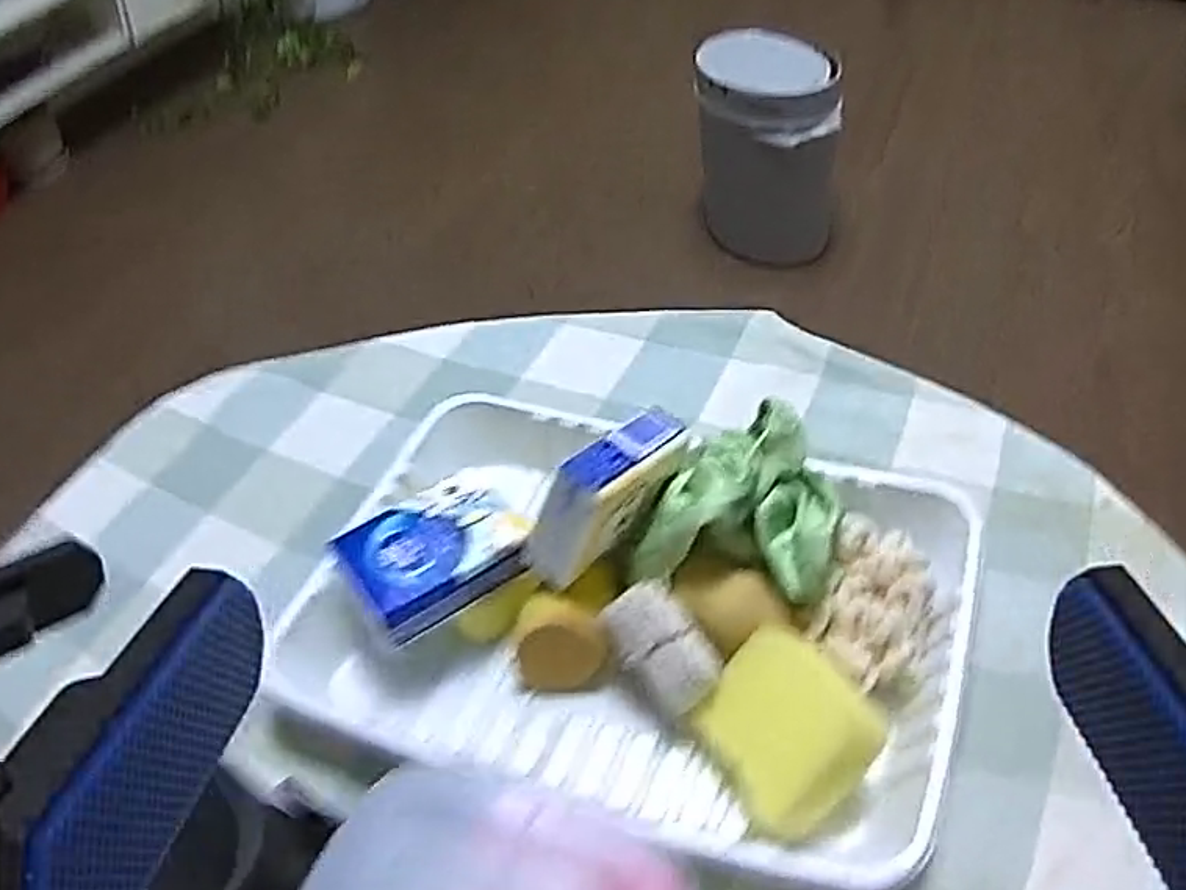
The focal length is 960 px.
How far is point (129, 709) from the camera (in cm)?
7.9
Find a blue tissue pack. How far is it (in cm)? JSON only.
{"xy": [445, 546], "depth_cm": 38.0}
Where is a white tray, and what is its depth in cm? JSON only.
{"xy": [435, 703], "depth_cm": 37.4}
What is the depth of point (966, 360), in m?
1.22
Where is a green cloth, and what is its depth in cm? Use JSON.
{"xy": [748, 490], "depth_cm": 38.1}
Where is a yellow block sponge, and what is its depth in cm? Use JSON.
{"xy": [792, 737], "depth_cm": 31.8}
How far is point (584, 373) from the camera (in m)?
0.55
